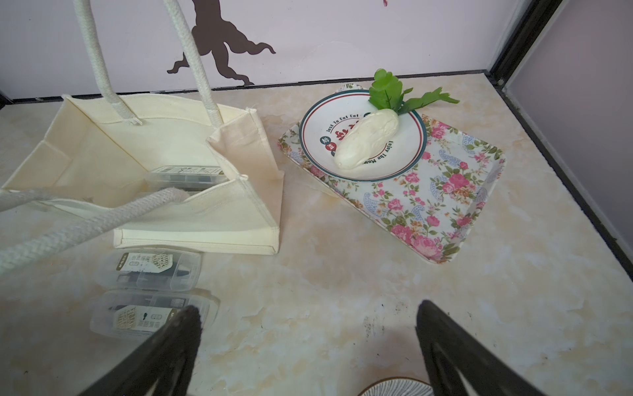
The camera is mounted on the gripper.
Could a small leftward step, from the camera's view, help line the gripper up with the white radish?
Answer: no
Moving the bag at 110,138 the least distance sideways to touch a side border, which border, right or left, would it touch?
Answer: left
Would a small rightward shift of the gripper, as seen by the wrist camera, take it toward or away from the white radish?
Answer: toward
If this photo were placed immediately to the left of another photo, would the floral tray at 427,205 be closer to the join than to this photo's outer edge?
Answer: yes
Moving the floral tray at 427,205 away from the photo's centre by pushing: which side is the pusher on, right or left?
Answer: left
